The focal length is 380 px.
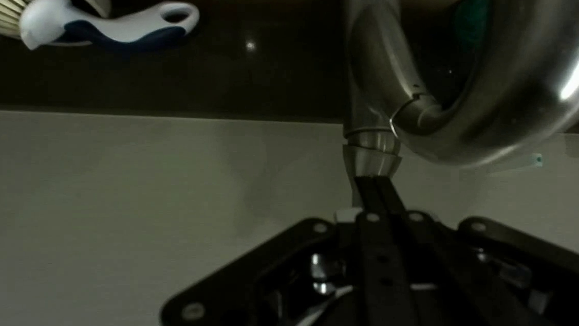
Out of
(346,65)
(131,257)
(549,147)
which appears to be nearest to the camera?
(346,65)

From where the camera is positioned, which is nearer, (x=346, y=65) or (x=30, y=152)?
(x=346, y=65)

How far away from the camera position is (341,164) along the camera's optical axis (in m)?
0.409

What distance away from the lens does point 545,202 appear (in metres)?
0.416

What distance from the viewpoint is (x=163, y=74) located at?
396 mm

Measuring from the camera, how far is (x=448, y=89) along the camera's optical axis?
1.309 ft

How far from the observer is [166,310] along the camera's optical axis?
87 mm

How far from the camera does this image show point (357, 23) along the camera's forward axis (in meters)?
0.301

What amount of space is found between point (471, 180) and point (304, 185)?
189mm

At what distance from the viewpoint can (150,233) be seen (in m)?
0.391

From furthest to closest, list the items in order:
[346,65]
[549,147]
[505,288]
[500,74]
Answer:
[549,147] → [346,65] → [500,74] → [505,288]

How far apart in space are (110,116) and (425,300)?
1.283ft

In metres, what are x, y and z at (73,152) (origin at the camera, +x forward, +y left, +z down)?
(0.397, 0.221, -0.010)

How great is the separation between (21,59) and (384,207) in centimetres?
40.8

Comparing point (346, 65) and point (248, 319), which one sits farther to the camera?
point (346, 65)

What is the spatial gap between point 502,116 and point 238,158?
0.309m

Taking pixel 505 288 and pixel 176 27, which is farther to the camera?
pixel 176 27

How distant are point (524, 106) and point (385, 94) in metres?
0.123

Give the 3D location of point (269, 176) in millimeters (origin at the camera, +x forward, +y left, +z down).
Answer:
(404, 21, 14)

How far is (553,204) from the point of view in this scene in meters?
0.416

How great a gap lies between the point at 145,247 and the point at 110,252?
34mm

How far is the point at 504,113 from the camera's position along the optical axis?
121 mm

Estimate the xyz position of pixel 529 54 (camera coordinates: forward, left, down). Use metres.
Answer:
(0.107, -0.070, -0.032)
